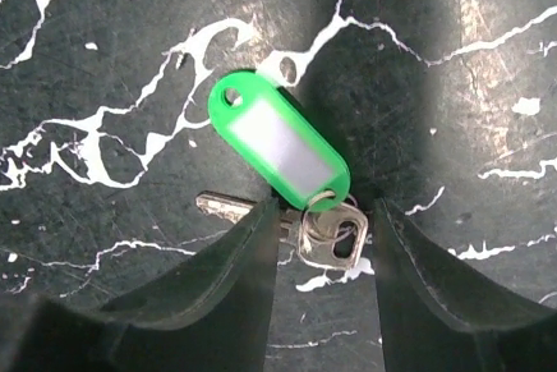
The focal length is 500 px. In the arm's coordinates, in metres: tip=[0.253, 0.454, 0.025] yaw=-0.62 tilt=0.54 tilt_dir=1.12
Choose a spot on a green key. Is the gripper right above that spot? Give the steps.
Green key: pixel (254, 119)
Spot straight below the gripper: (325, 211)
Offset right in the picture ≈ -0.020 m
Offset up in the picture ≈ 0.028 m
Picture right, in the arm's axes = (cos(yaw), sin(yaw)) = (cos(-0.62), sin(-0.62)) = (0.814, -0.581)
Picture up, in the arm's axes = (-sin(yaw), cos(yaw)) = (0.581, 0.814)
Move = offset right × picture right + offset up × picture up = -0.020 × (0.814, -0.581) + 0.028 × (0.581, 0.814) = (0.000, 0.034) m
Goal = tip + move = (0.253, 0.454) + (0.000, 0.034) = (0.253, 0.488) m
Distance to move = √(0.000² + 0.034²) = 0.034 m
Lined up (within 0.02 m)? 0.034 ≥ 0.02, so no
